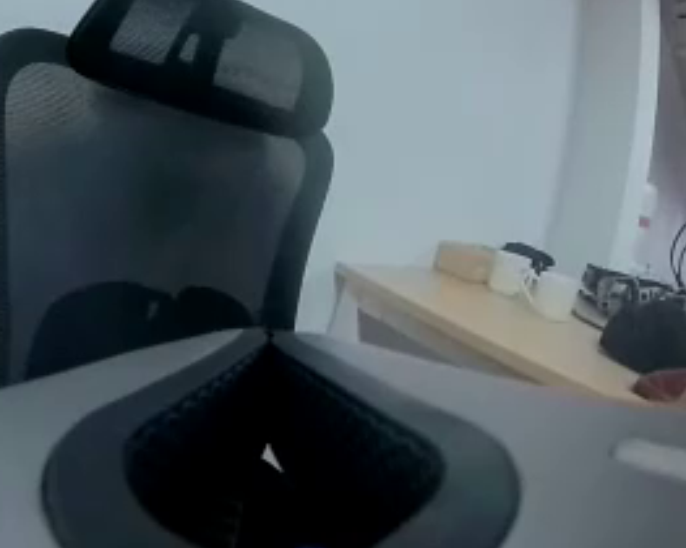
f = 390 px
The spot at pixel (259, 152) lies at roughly 50 cm from the camera.
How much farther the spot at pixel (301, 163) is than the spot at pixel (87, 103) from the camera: 21 cm.
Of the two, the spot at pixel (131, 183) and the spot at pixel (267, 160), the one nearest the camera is the spot at pixel (131, 183).
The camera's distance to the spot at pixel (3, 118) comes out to 29 cm.
